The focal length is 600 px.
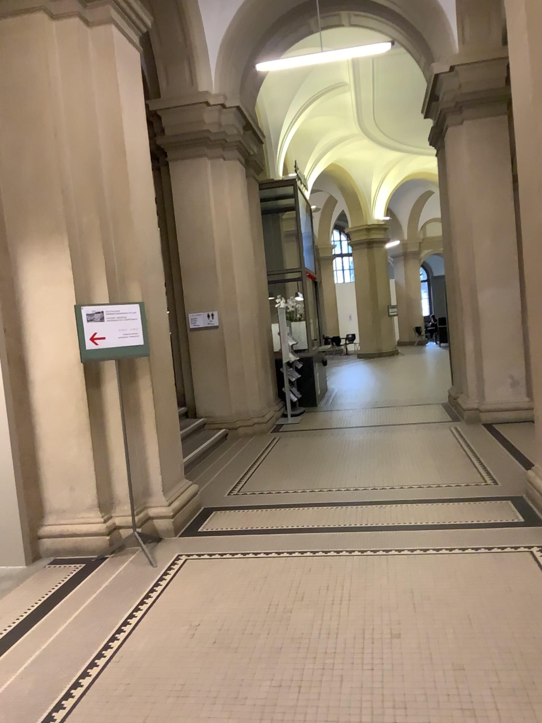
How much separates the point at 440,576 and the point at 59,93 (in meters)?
4.15

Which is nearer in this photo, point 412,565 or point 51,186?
point 412,565

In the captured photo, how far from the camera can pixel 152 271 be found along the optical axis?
4852mm

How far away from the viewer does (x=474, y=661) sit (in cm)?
262

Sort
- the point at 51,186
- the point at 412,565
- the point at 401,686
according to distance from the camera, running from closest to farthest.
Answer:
the point at 401,686 < the point at 412,565 < the point at 51,186

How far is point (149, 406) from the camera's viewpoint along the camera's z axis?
4.62 meters

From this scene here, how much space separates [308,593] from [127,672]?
3.53 ft

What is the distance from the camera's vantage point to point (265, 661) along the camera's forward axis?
2.78m

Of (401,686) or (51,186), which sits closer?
(401,686)

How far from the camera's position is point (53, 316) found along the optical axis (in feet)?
14.4

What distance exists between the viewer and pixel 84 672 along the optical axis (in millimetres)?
2826

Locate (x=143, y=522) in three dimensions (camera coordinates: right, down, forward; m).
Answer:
(-0.98, 1.25, 4.61)

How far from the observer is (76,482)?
14.7ft

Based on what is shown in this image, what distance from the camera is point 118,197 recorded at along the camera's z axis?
15.3ft

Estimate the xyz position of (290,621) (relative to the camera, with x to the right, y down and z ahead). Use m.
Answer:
(0.10, 1.35, 3.11)

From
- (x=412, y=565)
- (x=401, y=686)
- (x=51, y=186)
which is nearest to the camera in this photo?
(x=401, y=686)

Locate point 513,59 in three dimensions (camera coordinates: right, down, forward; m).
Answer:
(1.66, -2.06, 4.13)

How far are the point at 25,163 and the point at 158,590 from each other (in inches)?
123

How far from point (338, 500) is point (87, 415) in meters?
2.10

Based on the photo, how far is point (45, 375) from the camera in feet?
14.4

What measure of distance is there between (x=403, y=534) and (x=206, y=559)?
136 cm

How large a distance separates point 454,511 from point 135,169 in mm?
3639
